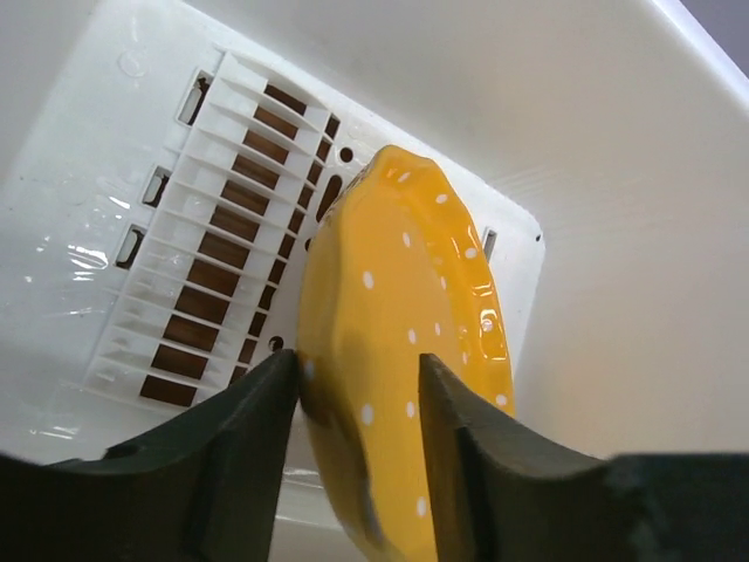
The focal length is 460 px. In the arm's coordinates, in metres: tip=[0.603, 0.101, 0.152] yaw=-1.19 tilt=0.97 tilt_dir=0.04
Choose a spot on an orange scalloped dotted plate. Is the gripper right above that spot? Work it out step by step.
Orange scalloped dotted plate: at (396, 316)
Spot straight below the gripper: (356, 359)
Offset right in the picture ≈ 0.030 m
Offset up in the picture ≈ 0.014 m
Picture right, in the arm's axes = (cos(yaw), sin(yaw)) = (cos(-1.19), sin(-1.19)) = (0.372, -0.928)
Picture up, in the arm's axes = (-sin(yaw), cos(yaw)) = (0.928, 0.372)
Move = offset right × picture right + offset up × picture up = 0.030 × (0.372, -0.928) + 0.014 × (0.928, 0.372) = (0.024, -0.023) m
Goal = tip + move = (0.603, 0.101) + (0.024, -0.023) = (0.627, 0.078) m
Distance to move = √(0.024² + (-0.023)²) = 0.033 m
Lined up (within 0.02 m)? 0.033 ≥ 0.02, so no
